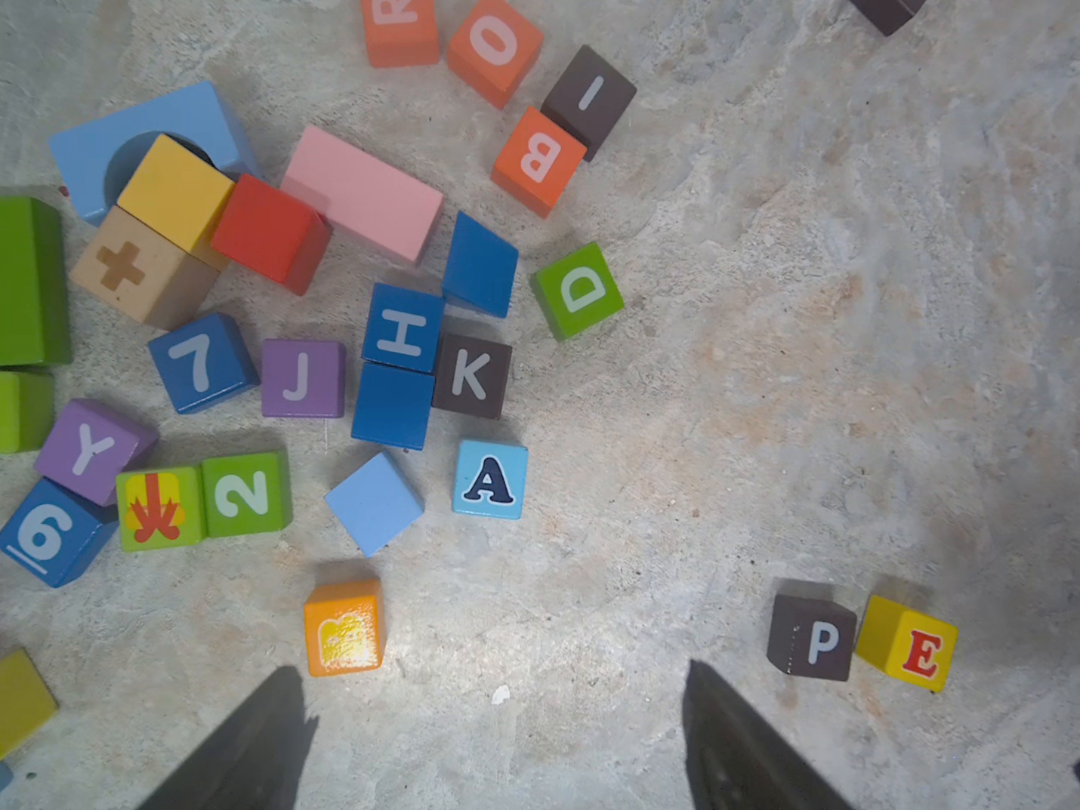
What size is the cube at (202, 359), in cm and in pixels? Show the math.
True span ≈ 3.1 cm
Opposite edges: (187, 324), (220, 402)
Apparent span = sqrt((220 - 187)^2 + (402 - 324)^2) = 85 px
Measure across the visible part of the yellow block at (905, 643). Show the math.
True span ≈ 2.8 cm
Opposite edges: (894, 676), (917, 612)
Apparent span = sqrt((917 - 894)^2 + (676 - 612)^2) = 68 px
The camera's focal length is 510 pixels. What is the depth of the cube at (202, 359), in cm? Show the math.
Distance = focal length * true span / apparent span = 510 * 3.1 / 85 = 18.6 cm
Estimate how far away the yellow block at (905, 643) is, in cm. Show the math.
Distance = focal length * true span / apparent span = 510 * 2.8 / 68 = 21.0 cm
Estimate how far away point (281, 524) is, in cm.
19.9
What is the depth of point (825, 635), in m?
0.222
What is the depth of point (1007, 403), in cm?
24.5
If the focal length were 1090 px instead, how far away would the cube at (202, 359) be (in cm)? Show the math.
Distance = focal length * true span / apparent span = 1090 * 3.1 / 85 = 39.8 cm
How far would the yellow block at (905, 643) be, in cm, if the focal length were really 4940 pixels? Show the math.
Distance = focal length * true span / apparent span = 4940 * 2.8 / 68 = 203.4 cm
